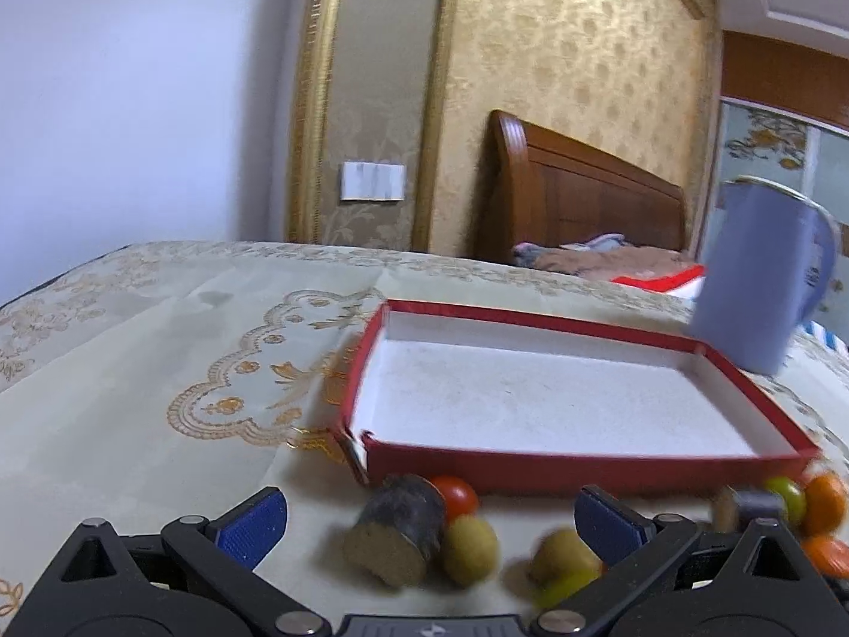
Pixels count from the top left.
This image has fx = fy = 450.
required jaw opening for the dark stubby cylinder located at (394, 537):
3.3 centimetres
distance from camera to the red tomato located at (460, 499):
19.1 centimetres
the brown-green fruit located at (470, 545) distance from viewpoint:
16.7 centimetres
